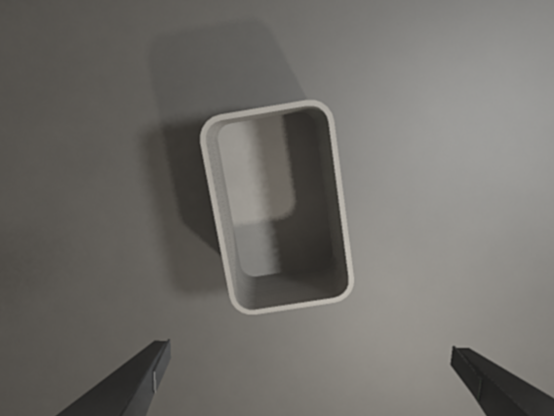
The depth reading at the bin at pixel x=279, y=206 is 372 mm.
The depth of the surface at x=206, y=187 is 370 mm.
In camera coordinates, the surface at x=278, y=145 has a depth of 362 mm.
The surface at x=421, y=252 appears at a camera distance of 387 mm.
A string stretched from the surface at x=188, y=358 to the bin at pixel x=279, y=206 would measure 181 mm.
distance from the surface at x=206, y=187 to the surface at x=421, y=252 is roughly 213 mm
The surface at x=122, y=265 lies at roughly 380 mm from the camera.
